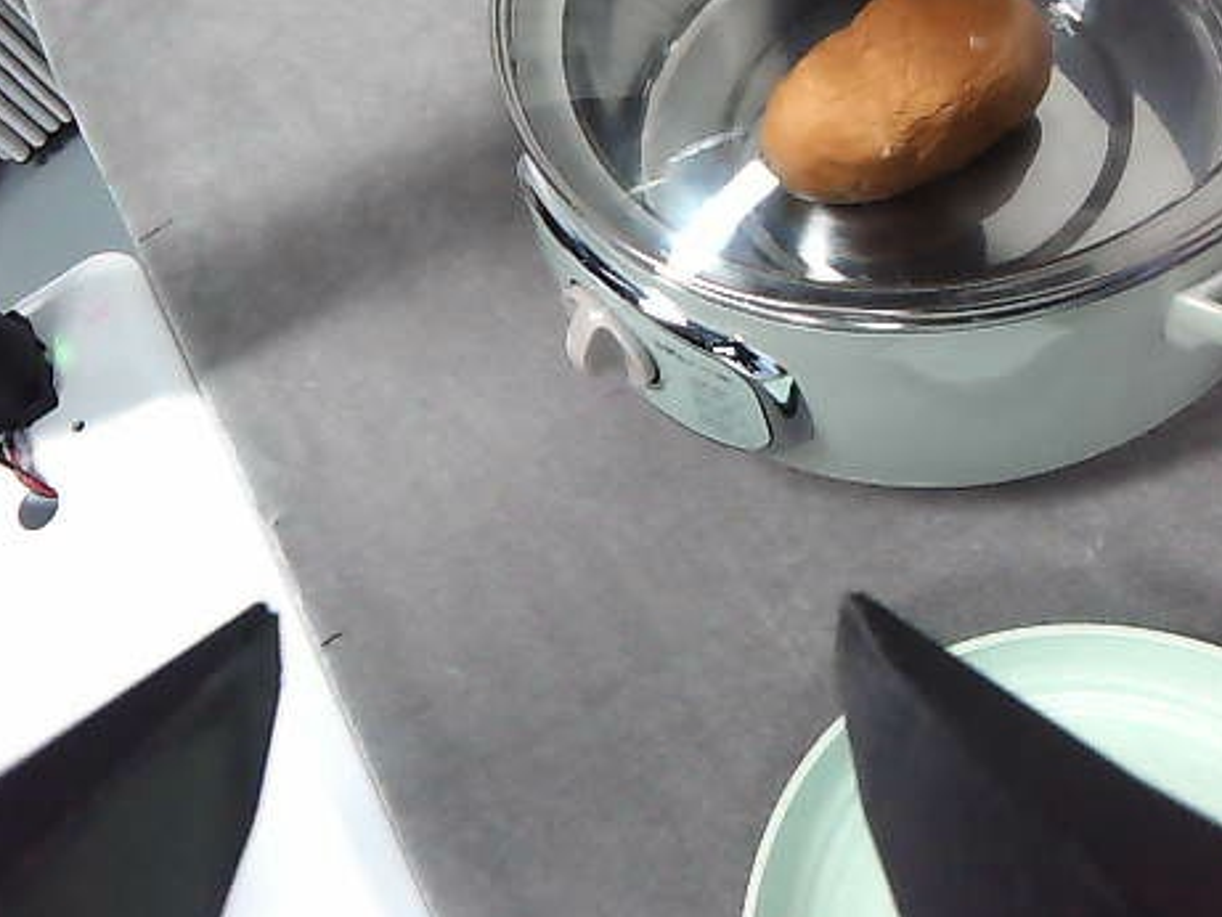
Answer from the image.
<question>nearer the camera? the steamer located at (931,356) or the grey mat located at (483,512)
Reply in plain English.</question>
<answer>The steamer is closest.</answer>
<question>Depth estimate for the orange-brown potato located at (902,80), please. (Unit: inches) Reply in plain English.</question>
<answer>Around 14.2 inches.</answer>
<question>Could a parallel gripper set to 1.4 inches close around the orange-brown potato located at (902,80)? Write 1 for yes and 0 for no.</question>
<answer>0</answer>
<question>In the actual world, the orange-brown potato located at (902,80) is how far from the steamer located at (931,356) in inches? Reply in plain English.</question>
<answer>4.1 inches</answer>
